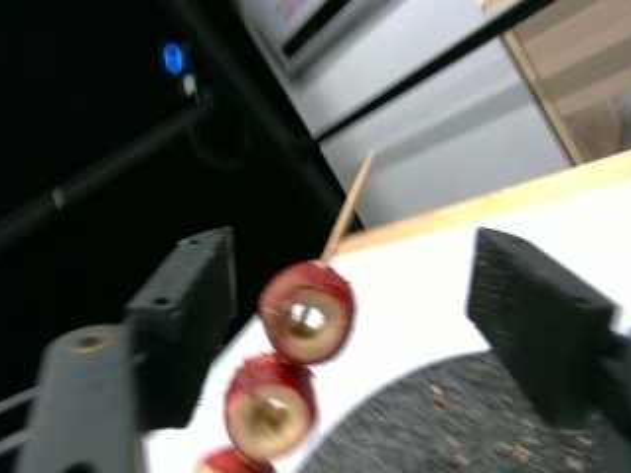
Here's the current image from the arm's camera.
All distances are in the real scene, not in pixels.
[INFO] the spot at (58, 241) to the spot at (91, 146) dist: 1 foot
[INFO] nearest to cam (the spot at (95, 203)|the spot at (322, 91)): The spot at (95, 203)
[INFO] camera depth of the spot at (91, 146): 4 feet
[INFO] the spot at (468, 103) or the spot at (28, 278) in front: The spot at (28, 278)
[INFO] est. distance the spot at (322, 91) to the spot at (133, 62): 2 feet
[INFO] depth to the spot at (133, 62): 5 feet
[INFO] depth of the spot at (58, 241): 4 feet
